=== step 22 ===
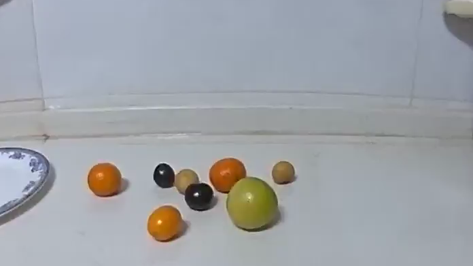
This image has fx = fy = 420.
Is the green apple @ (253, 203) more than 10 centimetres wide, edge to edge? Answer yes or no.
no
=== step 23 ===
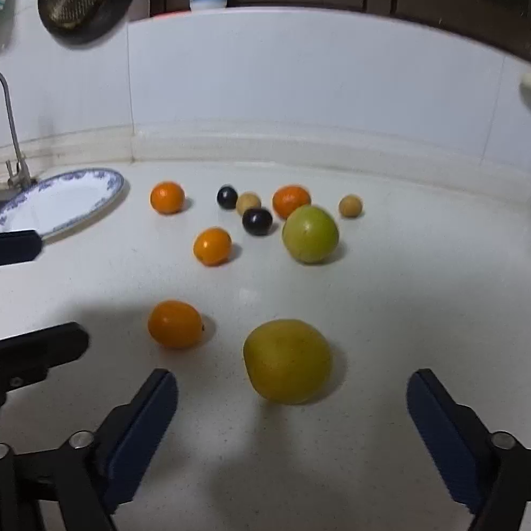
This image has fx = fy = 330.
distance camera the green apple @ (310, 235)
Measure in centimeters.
The camera is 27 centimetres from the green apple @ (310, 235).
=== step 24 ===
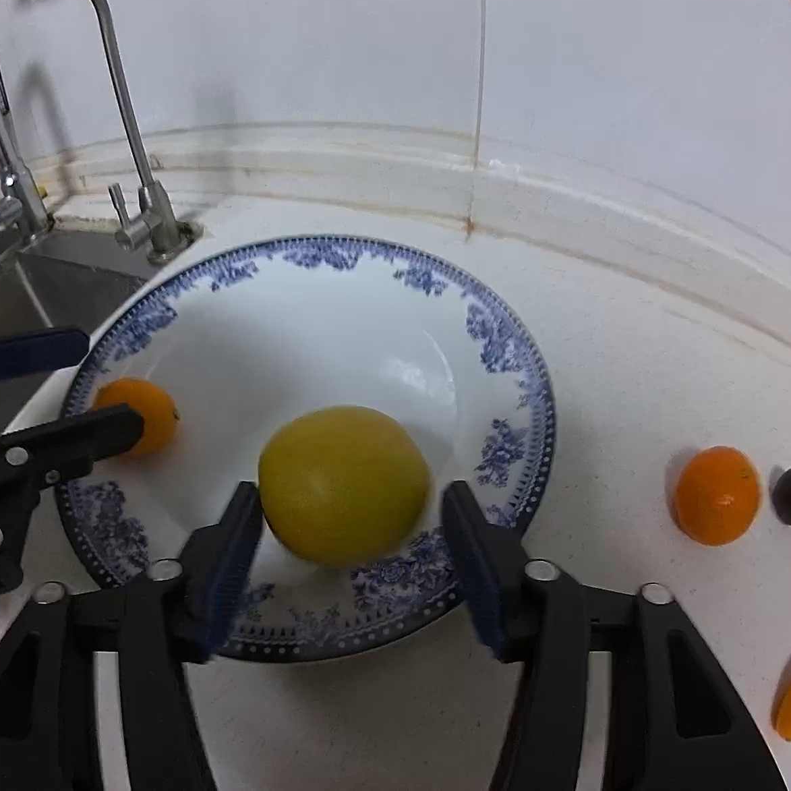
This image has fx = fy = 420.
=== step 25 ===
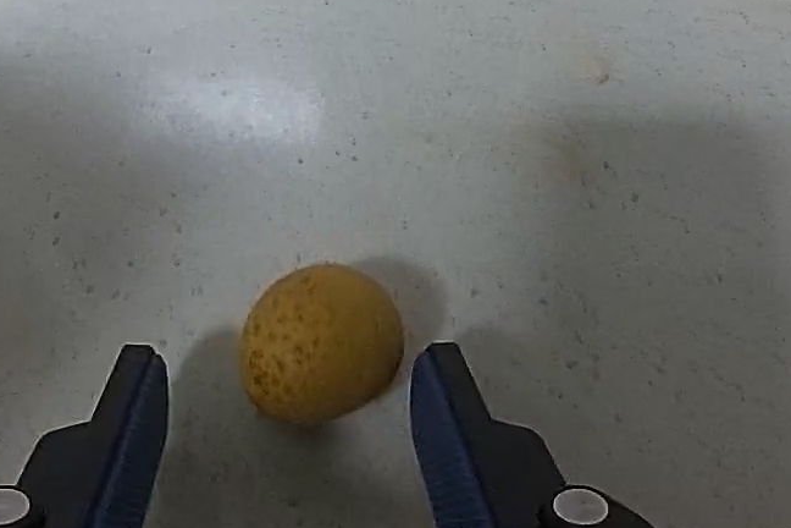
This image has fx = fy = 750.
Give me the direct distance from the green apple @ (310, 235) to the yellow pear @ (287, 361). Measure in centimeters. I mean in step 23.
Roughly 14 centimetres.
